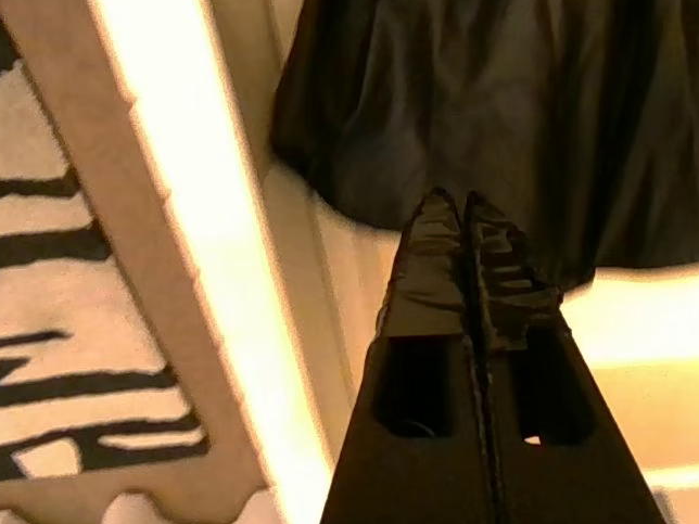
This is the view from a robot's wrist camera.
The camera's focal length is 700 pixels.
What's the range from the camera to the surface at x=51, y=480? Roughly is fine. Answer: The camera is 0.88 m from the surface at x=51, y=480.
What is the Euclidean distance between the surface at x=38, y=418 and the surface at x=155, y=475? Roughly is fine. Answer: 0.16 m
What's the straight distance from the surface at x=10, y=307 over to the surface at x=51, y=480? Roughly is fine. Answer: I'd say 0.29 m.
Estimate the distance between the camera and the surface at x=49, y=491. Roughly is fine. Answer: 0.90 m, roughly.
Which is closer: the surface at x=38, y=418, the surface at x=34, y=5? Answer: I'd say the surface at x=34, y=5.
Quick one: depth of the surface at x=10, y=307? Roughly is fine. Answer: The surface at x=10, y=307 sits about 0.70 m away.
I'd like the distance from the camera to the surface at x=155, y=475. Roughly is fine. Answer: Roughly 0.87 m.
